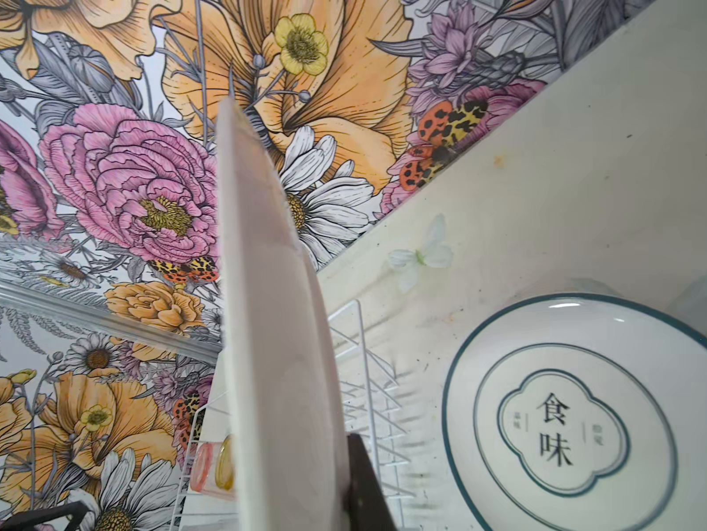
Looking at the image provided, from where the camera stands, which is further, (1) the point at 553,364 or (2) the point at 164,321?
(2) the point at 164,321

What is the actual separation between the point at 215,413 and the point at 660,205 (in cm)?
88.4

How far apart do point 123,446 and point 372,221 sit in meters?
0.83

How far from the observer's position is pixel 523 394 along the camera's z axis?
253 mm

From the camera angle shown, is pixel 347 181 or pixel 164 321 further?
pixel 164 321

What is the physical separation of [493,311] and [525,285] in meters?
0.04

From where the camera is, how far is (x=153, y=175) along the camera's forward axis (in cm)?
47.4

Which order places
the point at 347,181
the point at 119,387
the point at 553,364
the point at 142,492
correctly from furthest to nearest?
the point at 119,387, the point at 142,492, the point at 347,181, the point at 553,364

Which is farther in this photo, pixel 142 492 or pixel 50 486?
pixel 142 492

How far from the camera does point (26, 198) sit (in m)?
0.49

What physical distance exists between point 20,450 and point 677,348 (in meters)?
1.09

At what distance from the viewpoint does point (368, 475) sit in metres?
0.07

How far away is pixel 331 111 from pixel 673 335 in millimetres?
394

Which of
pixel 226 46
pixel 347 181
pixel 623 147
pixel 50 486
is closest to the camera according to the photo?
pixel 623 147

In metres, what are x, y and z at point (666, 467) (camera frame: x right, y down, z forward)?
(0.186, 0.112, 0.188)

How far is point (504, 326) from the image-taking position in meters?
0.28

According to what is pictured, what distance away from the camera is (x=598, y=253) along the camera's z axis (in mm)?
274

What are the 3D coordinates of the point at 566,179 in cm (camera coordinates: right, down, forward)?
(21.1, -7.9, 32.2)

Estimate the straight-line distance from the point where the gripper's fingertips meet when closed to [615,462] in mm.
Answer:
222

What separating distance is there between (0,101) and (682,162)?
76.4 cm

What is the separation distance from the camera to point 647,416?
0.20 metres

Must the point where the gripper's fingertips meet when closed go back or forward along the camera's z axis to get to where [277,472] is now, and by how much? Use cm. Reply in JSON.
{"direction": "back", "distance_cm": 4.6}

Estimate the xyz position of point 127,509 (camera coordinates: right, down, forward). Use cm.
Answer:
(-56.1, 56.4, 66.1)

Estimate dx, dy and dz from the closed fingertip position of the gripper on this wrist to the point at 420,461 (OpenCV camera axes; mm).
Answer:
(77, 136, 215)

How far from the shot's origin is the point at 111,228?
21.75 inches

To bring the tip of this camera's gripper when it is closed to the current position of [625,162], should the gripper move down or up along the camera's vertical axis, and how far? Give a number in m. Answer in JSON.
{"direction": "up", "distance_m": 0.139}

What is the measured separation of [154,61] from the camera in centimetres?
36.0
